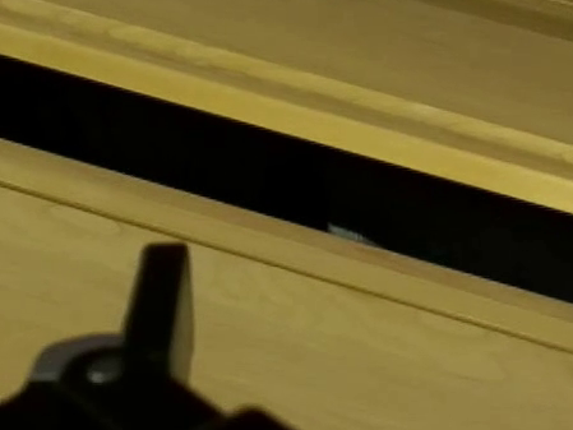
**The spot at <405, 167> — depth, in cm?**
52.3

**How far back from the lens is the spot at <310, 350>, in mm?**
440

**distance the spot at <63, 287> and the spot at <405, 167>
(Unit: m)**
0.201

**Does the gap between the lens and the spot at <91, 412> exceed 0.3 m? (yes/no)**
no

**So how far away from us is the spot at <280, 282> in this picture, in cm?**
47.6

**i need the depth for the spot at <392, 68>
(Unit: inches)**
21.5

